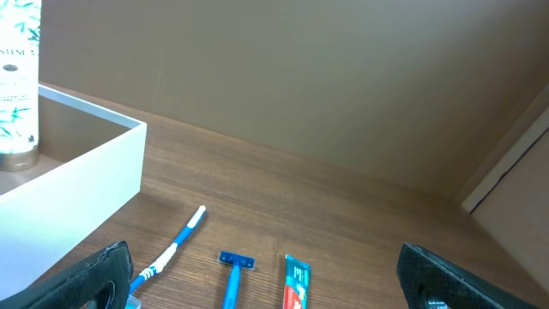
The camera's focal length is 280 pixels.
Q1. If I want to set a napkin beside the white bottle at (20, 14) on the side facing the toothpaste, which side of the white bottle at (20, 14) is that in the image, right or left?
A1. Right.

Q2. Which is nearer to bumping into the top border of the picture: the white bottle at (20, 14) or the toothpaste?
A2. The white bottle.

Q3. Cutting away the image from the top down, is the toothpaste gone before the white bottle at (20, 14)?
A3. No.

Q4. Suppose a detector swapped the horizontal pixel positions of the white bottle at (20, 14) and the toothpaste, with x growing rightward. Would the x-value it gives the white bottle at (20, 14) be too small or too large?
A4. Too large.

